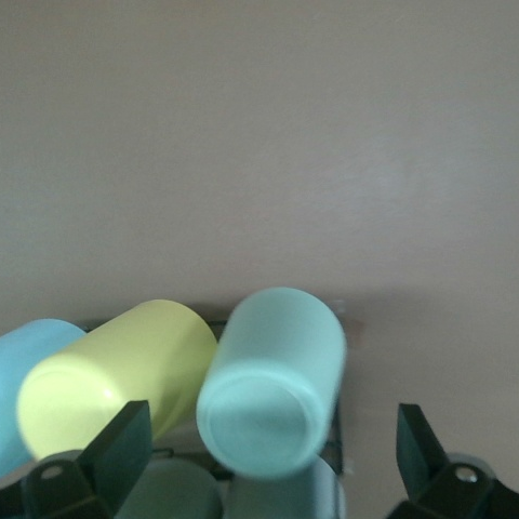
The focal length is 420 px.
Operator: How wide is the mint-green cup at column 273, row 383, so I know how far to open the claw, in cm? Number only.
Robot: 6.0
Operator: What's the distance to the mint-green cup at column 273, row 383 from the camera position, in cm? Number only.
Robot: 17.6
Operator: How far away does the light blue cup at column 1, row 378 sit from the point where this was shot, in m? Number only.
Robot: 0.201
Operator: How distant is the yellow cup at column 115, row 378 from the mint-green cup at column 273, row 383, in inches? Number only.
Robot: 2.8
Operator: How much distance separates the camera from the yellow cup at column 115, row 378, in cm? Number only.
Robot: 18.4
